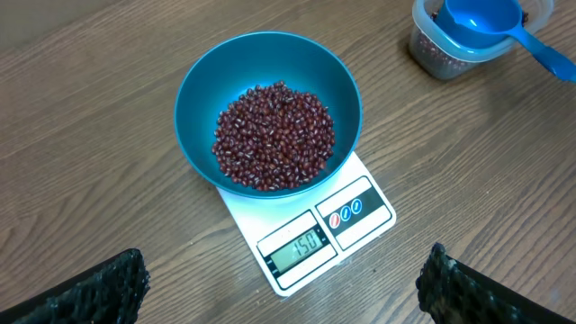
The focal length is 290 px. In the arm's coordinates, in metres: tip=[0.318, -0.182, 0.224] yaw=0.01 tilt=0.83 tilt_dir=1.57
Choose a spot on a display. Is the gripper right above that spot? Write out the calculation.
Display: at (299, 248)
Going straight down, the gripper lands at: (284, 273)
Offset right in the image ≈ 0.014 m
Offset up in the image ≈ 0.024 m
Image right, in the arm's axes = (cos(yaw), sin(yaw)) = (cos(0.01), sin(0.01)) = (1.000, 0.010)
Image up, in the arm's axes = (-sin(yaw), cos(yaw)) = (-0.010, 1.000)
Move = offset right * image right + offset up * image up = 0.014 * (1.000, 0.010) + 0.024 * (-0.010, 1.000) = (0.014, 0.024) m
New position = tip + move = (0.318, -0.182) + (0.014, 0.024) = (0.332, -0.158) m
Distance to move = sqrt(0.014^2 + 0.024^2) = 0.028 m
Lined up (within 0.02 m)? 0.028 >= 0.02, so no
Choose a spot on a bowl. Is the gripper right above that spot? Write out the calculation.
Bowl: at (263, 58)
Going straight down, the gripper lands at: (284, 273)
Offset right in the image ≈ -0.028 m
Offset up in the image ≈ 0.215 m
Image right, in the arm's axes = (cos(yaw), sin(yaw)) = (cos(0.01), sin(0.01)) = (1.000, 0.010)
Image up, in the arm's axes = (-sin(yaw), cos(yaw)) = (-0.010, 1.000)
Move = offset right * image right + offset up * image up = -0.028 * (1.000, 0.010) + 0.215 * (-0.010, 1.000) = (-0.030, 0.215) m
New position = tip + move = (0.318, -0.182) + (-0.030, 0.215) = (0.288, 0.033) m
Distance to move = sqrt((-0.030)^2 + 0.215^2) = 0.217 m
Lined up (within 0.02 m)? 0.217 >= 0.02, so no
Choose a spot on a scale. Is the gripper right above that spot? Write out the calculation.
Scale: at (304, 229)
Going straight down, the gripper lands at: (284, 273)
Offset right in the image ≈ 0.019 m
Offset up in the image ≈ 0.044 m
Image right, in the arm's axes = (cos(yaw), sin(yaw)) = (cos(0.01), sin(0.01)) = (1.000, 0.010)
Image up, in the arm's axes = (-sin(yaw), cos(yaw)) = (-0.010, 1.000)
Move = offset right * image right + offset up * image up = 0.019 * (1.000, 0.010) + 0.044 * (-0.010, 1.000) = (0.019, 0.044) m
New position = tip + move = (0.318, -0.182) + (0.019, 0.044) = (0.337, -0.138) m
Distance to move = sqrt(0.019^2 + 0.044^2) = 0.048 m
Lined up (within 0.02 m)? 0.048 >= 0.02, so no
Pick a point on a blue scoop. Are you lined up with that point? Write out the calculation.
Blue scoop: at (472, 16)
Going straight down, the gripper lands at: (284, 273)
Offset right in the image ≈ 0.244 m
Offset up in the image ≈ 0.322 m
Image right, in the arm's axes = (cos(yaw), sin(yaw)) = (cos(0.01), sin(0.01)) = (1.000, 0.010)
Image up, in the arm's axes = (-sin(yaw), cos(yaw)) = (-0.010, 1.000)
Move = offset right * image right + offset up * image up = 0.244 * (1.000, 0.010) + 0.322 * (-0.010, 1.000) = (0.241, 0.324) m
New position = tip + move = (0.318, -0.182) + (0.241, 0.324) = (0.559, 0.142) m
Distance to move = sqrt(0.241^2 + 0.324^2) = 0.404 m
Lined up (within 0.02 m)? 0.404 >= 0.02, so no
